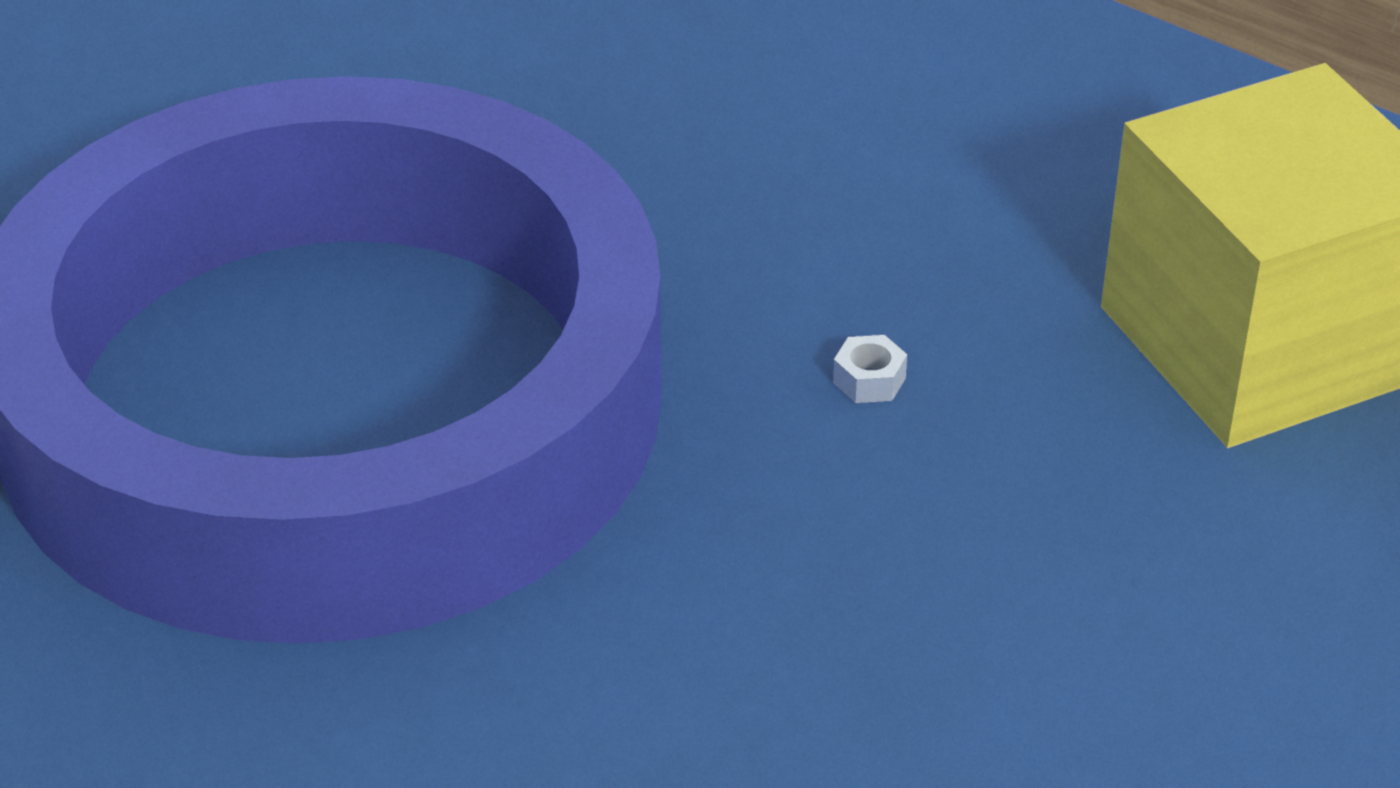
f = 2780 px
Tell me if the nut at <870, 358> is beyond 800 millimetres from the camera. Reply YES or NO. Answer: NO.
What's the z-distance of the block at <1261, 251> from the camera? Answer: 389 millimetres.
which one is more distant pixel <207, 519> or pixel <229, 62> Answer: Pixel <229, 62>.
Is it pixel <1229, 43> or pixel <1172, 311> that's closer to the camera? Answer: Pixel <1172, 311>.
